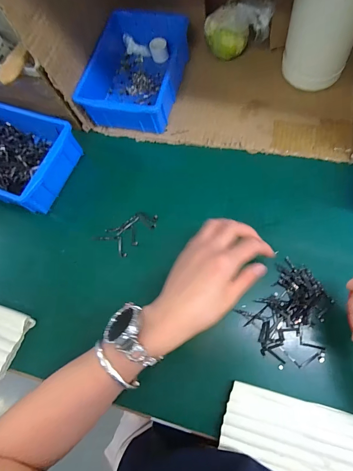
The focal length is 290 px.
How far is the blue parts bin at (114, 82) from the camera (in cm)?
48.6
